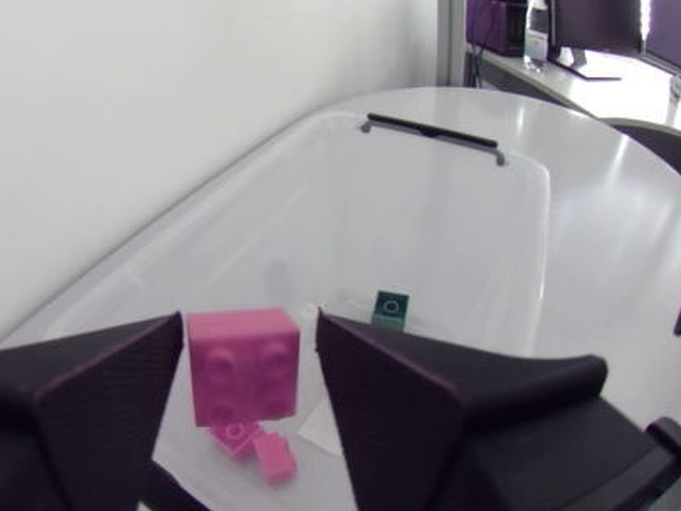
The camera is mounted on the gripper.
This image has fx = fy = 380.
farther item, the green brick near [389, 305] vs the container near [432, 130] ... green brick
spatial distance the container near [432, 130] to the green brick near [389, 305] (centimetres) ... 16
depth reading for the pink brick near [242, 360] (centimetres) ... 10
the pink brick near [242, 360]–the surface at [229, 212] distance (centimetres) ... 15
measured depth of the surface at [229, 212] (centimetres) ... 23
